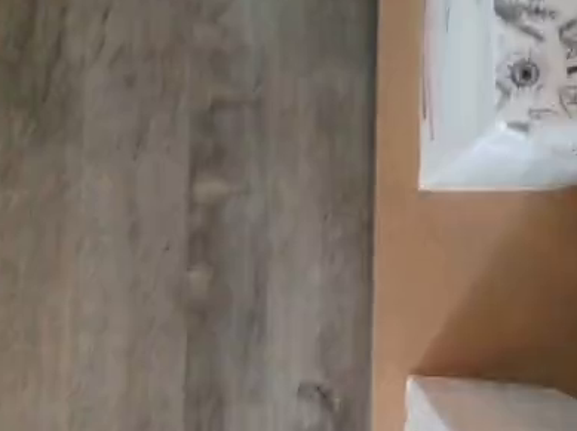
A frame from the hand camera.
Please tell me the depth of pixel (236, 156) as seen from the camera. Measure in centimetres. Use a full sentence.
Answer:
Pixel (236, 156) has a depth from the camera of 46.7 centimetres.
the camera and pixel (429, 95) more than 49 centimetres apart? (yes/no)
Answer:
No.
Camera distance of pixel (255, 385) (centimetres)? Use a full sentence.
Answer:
From where the picture was taken, pixel (255, 385) is about 46.0 centimetres away.
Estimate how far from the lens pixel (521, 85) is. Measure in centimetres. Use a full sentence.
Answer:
Pixel (521, 85) appears at a camera distance of 21.0 centimetres.
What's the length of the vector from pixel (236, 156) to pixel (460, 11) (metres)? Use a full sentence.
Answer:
The segment joining pixel (236, 156) and pixel (460, 11) has a length of 0.222 metres.
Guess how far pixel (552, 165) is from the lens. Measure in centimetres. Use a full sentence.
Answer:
Pixel (552, 165) lies at roughly 26.2 centimetres from the camera.
